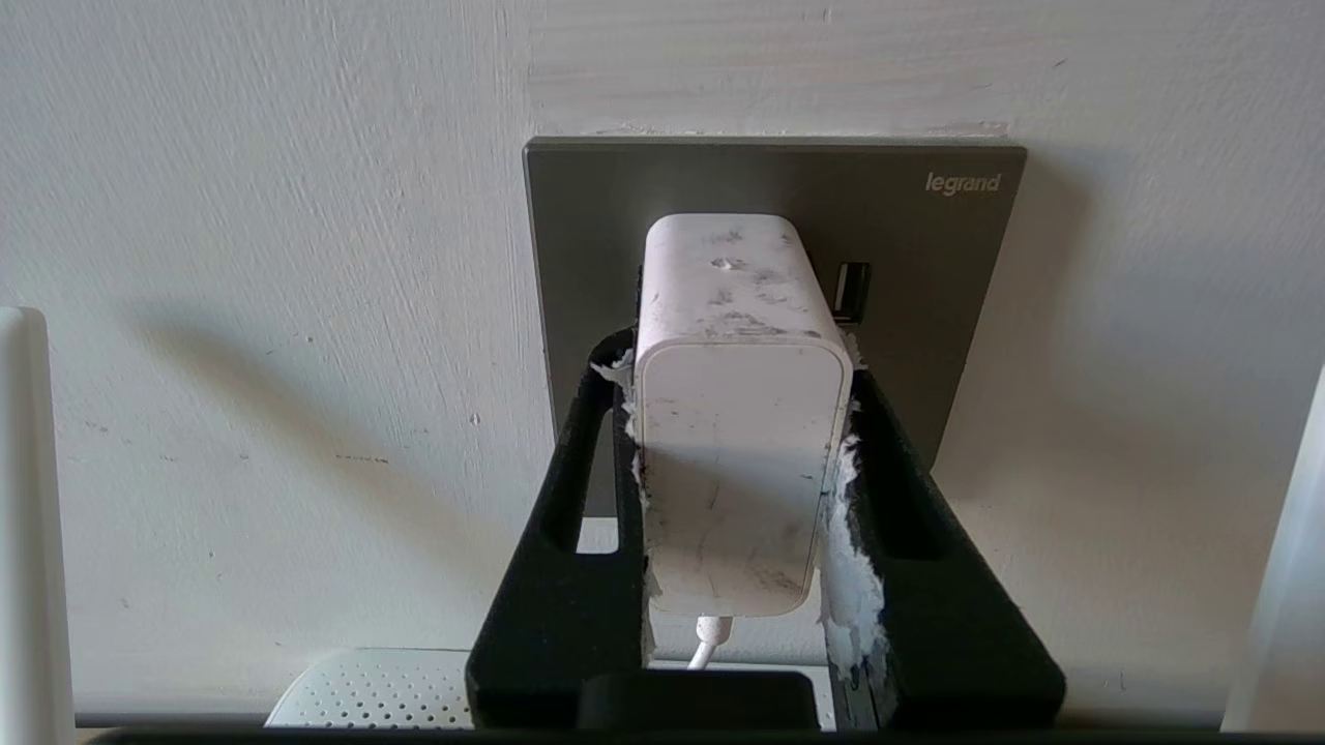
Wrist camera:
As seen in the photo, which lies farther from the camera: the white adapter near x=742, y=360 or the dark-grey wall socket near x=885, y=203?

dark-grey wall socket

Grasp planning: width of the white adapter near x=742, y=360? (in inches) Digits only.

1.2

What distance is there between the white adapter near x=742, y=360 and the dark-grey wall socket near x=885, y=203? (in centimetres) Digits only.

5.3

